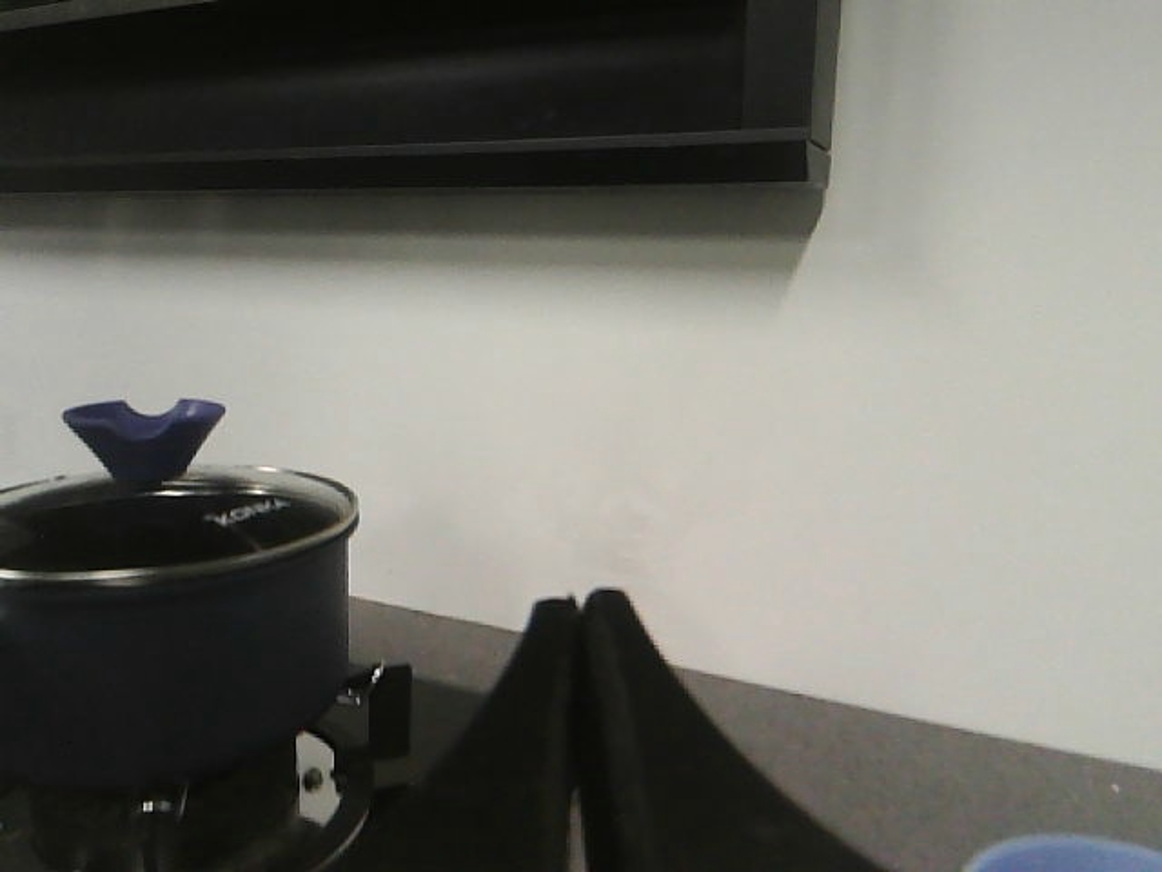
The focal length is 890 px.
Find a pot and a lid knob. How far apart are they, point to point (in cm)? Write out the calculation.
Pot: at (175, 594), depth: about 31.5 cm
Lid knob: at (138, 445), depth: about 37.7 cm
Gap across the image: about 6.7 cm
Depth gap = 37.7 - 31.5 = 6.2 cm
Straight-line distance = sqrt(gap across the image^2 + depth gap^2) = sqrt(6.7^2 + 6.2^2) = 9.1 cm
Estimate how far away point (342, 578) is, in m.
0.395
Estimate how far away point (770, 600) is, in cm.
56.8
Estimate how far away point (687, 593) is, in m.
0.590
